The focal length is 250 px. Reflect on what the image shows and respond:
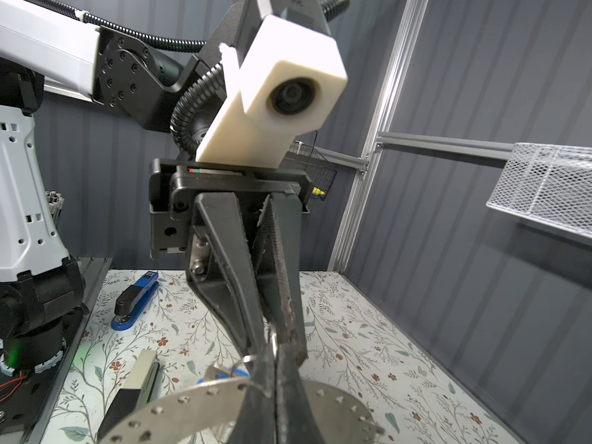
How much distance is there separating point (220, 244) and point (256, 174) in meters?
0.060

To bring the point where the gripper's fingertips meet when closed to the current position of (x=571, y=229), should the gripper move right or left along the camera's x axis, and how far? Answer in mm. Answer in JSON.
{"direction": "right", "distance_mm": 397}

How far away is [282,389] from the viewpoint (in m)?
0.071

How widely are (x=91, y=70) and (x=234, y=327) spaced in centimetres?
24.3

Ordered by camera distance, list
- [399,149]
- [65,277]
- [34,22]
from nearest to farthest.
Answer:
[34,22] → [65,277] → [399,149]

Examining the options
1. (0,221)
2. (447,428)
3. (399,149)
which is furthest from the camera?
(399,149)

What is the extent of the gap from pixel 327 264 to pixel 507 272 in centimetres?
52.3

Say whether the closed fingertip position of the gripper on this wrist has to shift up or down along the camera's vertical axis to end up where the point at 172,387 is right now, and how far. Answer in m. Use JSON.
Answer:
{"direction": "down", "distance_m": 0.190}

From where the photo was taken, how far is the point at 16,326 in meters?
0.287

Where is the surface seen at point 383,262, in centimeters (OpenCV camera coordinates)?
(27.0, 11.7, 81.4)

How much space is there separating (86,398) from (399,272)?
736 mm

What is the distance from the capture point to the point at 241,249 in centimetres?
12.0

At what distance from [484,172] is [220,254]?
0.661 m

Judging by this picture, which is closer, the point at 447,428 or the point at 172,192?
the point at 172,192

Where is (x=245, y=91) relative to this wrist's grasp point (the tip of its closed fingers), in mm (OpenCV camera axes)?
(-12, -98, 4)

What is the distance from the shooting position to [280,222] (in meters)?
0.138

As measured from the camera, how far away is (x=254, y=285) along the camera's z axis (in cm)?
11.5

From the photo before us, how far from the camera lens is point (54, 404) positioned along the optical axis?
30.7cm

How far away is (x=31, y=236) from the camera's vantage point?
0.288 meters

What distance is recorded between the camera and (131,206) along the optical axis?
24.06 inches

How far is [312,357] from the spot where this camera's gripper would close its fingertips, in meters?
0.470

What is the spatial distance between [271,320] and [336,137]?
74.5 cm

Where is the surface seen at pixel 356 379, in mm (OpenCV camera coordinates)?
(115, 284, 499)

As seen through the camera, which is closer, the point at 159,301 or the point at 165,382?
the point at 165,382

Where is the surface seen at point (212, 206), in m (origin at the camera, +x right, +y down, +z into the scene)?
(-0.043, -0.007, 0.123)

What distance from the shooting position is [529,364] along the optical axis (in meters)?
0.507

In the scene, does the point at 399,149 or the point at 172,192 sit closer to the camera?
the point at 172,192
